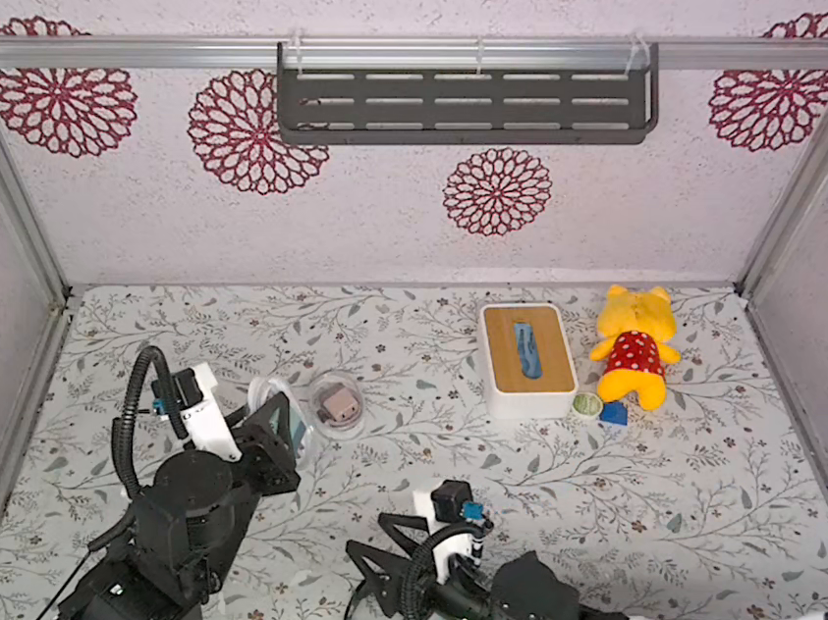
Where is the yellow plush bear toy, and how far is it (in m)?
(636, 327), 1.090 m
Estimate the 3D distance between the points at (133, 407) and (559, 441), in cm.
70.4
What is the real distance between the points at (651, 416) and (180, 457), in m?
0.765
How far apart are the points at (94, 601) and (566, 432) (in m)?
0.720
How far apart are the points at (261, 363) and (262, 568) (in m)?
0.336
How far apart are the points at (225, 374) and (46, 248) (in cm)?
37.8
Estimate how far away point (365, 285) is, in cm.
124.8
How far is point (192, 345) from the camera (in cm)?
116.6
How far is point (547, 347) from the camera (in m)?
1.082
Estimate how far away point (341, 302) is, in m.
1.226
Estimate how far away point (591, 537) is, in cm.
95.5
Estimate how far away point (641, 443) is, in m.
1.044
